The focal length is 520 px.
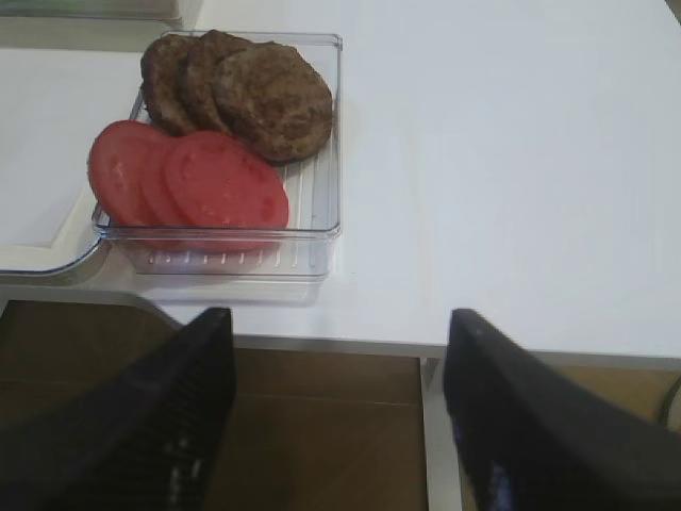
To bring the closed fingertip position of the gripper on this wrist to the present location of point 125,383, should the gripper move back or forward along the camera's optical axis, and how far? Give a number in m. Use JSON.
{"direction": "back", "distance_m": 0.040}

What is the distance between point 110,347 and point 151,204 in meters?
0.95

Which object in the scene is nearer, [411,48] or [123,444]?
[123,444]

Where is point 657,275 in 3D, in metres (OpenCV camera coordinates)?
(0.200, 0.023, 0.335)

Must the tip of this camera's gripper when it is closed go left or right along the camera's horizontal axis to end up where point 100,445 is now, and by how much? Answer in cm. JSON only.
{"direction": "left", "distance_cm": 2.8}

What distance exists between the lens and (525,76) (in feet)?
1.49

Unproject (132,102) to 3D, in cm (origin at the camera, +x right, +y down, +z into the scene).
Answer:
(-16.6, -10.8, 41.1)

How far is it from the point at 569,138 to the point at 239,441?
85.5 centimetres

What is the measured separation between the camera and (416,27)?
490 millimetres

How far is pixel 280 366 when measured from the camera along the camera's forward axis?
1107 mm

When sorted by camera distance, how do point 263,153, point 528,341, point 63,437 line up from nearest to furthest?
point 63,437 → point 528,341 → point 263,153

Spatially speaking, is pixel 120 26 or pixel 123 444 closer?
pixel 123 444

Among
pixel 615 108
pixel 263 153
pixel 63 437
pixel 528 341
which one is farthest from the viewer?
pixel 615 108

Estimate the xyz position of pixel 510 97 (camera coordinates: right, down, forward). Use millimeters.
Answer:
(139, -118, 435)

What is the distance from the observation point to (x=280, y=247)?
317 millimetres

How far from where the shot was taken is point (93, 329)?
1142mm

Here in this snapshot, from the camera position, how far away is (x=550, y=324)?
31.1 cm

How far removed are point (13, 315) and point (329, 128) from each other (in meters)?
1.12

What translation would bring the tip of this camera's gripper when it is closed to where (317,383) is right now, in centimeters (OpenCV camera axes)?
(-5.3, 27.5, 96.0)

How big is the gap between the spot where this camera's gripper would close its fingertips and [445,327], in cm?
19.6

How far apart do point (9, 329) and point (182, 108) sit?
1.06 metres

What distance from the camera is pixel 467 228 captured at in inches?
13.81

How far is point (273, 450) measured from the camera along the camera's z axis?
1005mm

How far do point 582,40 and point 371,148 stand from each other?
249 mm

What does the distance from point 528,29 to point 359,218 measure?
287 mm

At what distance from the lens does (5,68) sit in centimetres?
42.7
